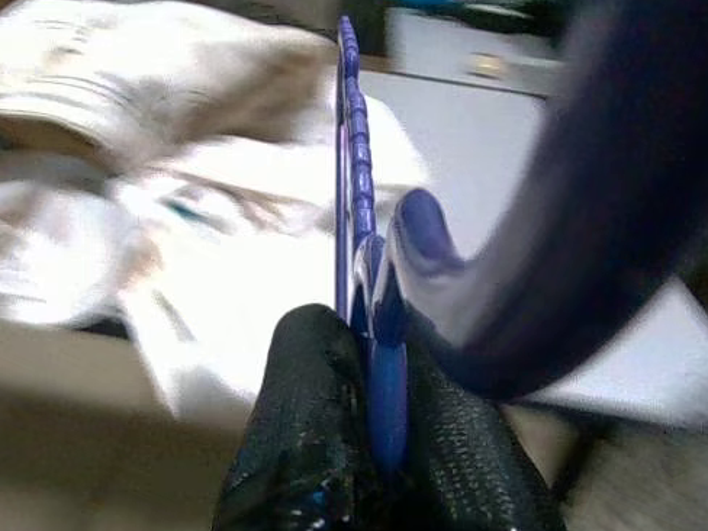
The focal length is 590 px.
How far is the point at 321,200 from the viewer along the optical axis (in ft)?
1.334

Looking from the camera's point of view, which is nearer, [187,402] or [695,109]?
[695,109]

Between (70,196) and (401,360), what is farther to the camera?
(70,196)

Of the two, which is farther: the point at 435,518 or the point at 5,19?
the point at 5,19

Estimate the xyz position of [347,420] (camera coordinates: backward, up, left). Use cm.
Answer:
(-6.3, -1.7, 0.1)

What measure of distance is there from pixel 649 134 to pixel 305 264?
0.309 metres

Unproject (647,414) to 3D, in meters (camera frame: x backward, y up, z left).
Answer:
(-0.323, -0.080, -0.156)

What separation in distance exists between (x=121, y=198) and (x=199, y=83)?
10.4cm

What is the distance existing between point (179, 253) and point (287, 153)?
137 millimetres

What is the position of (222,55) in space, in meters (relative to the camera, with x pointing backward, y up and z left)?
(-0.416, 0.150, 0.095)

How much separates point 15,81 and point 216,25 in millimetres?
203

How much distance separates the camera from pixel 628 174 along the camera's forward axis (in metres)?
0.052

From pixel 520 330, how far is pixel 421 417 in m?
0.017

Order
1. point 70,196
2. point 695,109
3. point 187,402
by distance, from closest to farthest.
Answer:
point 695,109
point 187,402
point 70,196

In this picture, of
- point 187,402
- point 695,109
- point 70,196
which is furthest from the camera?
point 70,196

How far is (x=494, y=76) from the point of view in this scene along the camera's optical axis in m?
1.013

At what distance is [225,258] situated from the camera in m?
0.331

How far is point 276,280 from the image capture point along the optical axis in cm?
32.6

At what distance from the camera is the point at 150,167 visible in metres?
0.375

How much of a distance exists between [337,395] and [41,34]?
1.504 feet

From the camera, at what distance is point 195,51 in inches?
15.68

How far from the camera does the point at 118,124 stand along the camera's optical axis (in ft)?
1.125

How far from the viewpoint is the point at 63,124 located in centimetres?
31.8
